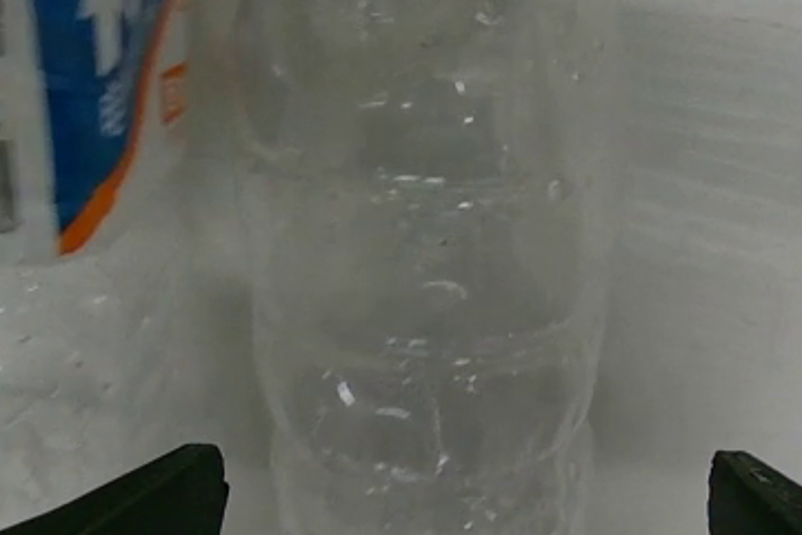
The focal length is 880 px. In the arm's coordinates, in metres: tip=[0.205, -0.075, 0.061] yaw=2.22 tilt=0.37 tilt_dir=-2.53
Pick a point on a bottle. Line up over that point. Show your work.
Bottle: at (423, 34)
Spot straight below the gripper: (466, 355)
Error right in the image ~ -0.006 m
Error up in the image ~ 0.063 m
Image right, in the arm's axes = (cos(yaw), sin(yaw)) = (cos(2.22), sin(2.22)) = (-0.605, 0.797)
Image up, in the arm's axes = (-sin(yaw), cos(yaw)) = (-0.797, -0.605)
Move = error right * image right + error up * image up = -0.006 * (-0.605, 0.797) + 0.063 * (-0.797, -0.605) = (-0.047, -0.043) m
Goal = tip + move = (0.205, -0.075) + (-0.047, -0.043) = (0.158, -0.118) m
Distance to move = sqrt((-0.047)**2 + (-0.043)**2) = 0.064 m
Lined up already (within 0.02 m)? 0.064 >= 0.02, so no
